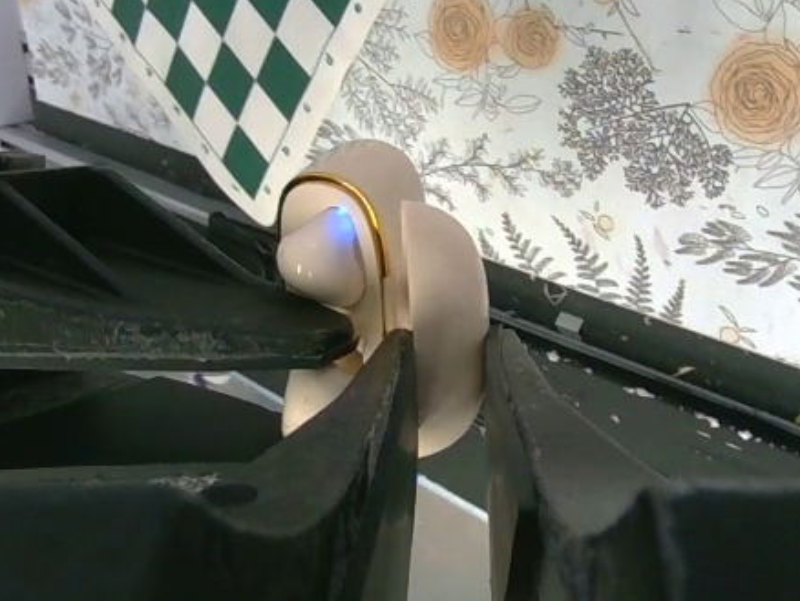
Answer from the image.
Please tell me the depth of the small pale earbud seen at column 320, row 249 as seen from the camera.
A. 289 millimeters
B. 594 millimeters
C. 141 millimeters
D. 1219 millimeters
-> C
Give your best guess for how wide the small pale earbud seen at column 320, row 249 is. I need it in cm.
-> 1.6 centimeters
